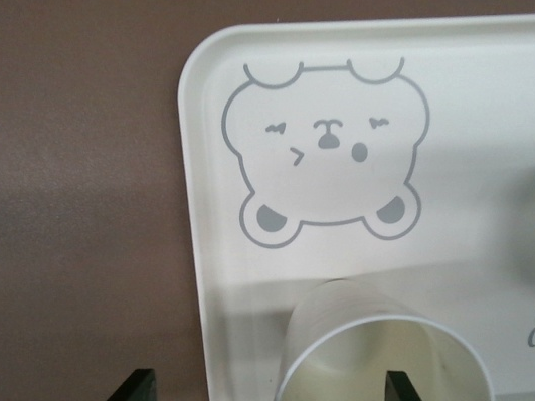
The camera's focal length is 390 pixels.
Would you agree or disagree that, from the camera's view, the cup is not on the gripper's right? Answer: disagree
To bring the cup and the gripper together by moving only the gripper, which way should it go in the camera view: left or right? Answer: right
